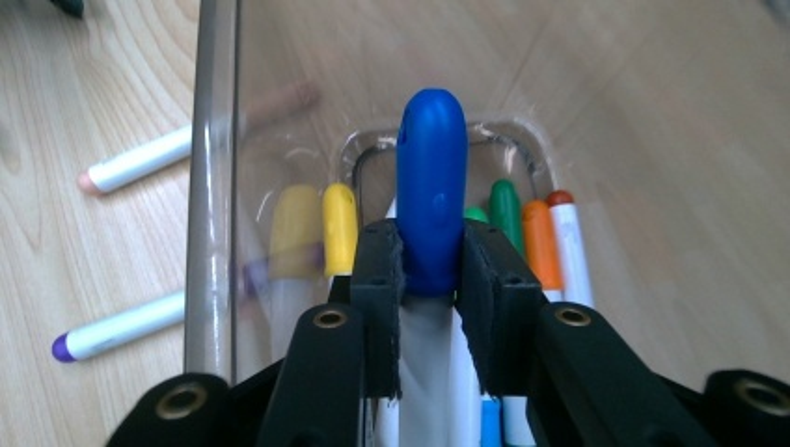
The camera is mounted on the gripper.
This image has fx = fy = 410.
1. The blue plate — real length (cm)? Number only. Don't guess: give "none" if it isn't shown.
none
2. Give me the longest visible dimension of the blue cap. Answer in cm. Number only. Don't guess: give "none" if it isn't shown.
5.0
